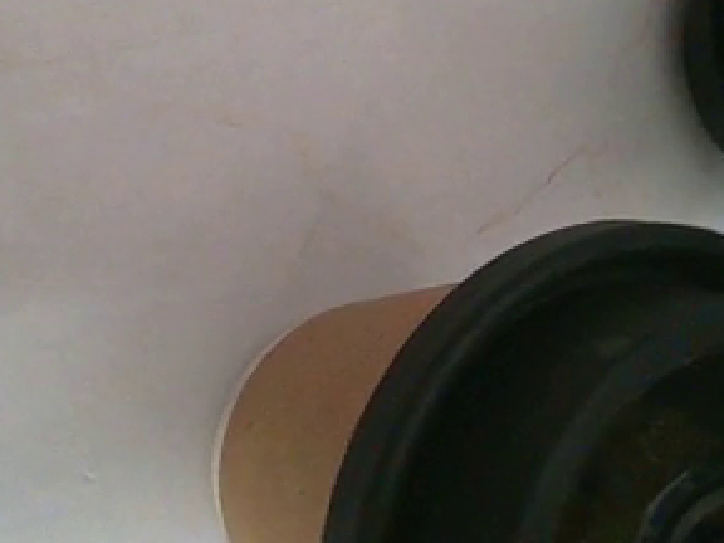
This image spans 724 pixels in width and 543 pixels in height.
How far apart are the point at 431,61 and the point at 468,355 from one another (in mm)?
118

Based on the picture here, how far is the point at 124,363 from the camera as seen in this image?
0.19 meters

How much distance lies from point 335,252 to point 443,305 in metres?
0.09

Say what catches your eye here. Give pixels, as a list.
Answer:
- cup (325,468)

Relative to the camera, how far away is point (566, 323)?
0.12 m

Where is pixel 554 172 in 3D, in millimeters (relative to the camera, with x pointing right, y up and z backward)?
(45, 23, -233)

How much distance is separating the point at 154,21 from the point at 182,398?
2.92 inches

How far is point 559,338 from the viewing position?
116 mm

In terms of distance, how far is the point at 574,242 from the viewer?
125 mm

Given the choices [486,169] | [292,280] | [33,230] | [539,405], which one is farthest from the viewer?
[486,169]

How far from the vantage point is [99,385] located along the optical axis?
0.611ft

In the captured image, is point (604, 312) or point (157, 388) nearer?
point (604, 312)

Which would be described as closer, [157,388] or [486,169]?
[157,388]

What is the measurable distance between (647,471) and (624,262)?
2.8 cm

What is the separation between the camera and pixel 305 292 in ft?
0.67

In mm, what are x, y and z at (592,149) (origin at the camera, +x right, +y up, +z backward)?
(55, 29, -238)

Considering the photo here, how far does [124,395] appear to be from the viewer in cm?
18.8

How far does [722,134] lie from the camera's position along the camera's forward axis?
9.30 inches
